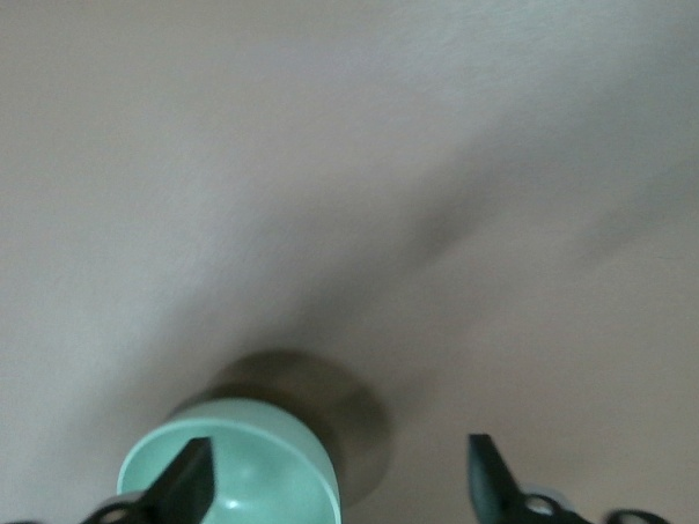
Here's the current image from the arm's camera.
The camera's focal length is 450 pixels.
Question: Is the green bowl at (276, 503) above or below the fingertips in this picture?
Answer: below

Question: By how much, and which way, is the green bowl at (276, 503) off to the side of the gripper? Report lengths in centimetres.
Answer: left by 5.4 cm

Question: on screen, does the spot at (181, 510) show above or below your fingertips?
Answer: below

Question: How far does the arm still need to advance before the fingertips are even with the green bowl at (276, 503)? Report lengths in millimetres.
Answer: about 128 mm

